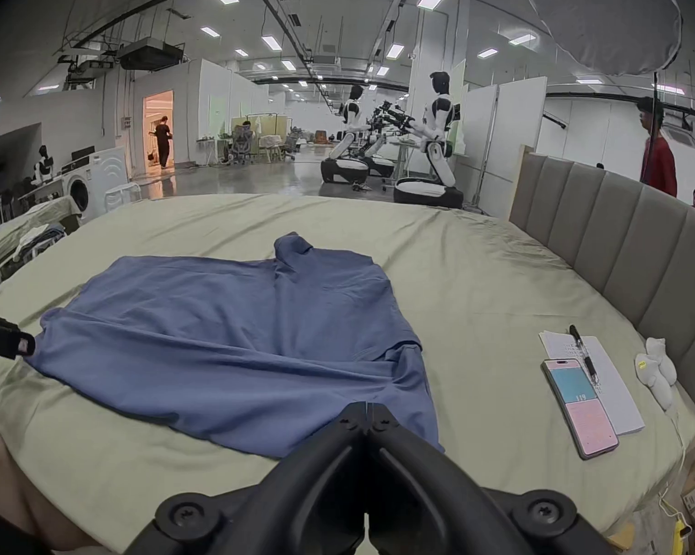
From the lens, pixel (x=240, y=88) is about 6277 millimetres away.
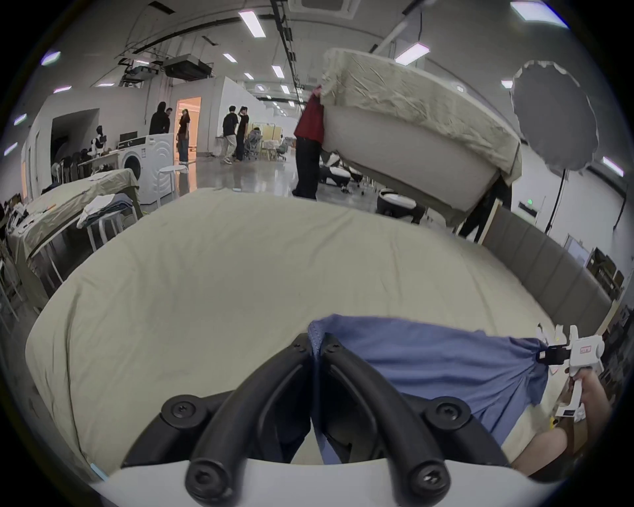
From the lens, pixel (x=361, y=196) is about 3554 millimetres away.
